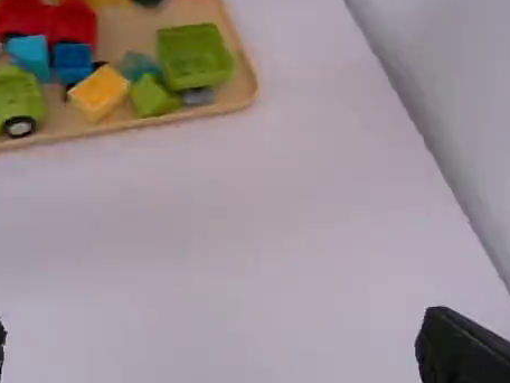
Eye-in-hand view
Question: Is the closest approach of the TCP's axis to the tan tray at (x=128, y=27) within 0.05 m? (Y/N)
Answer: N

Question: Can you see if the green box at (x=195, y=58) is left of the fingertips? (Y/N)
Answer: Y

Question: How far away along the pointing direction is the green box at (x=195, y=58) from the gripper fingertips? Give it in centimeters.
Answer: Approximately 36.8 cm

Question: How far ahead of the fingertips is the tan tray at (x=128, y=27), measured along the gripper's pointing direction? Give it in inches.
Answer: Approximately 16.7 in

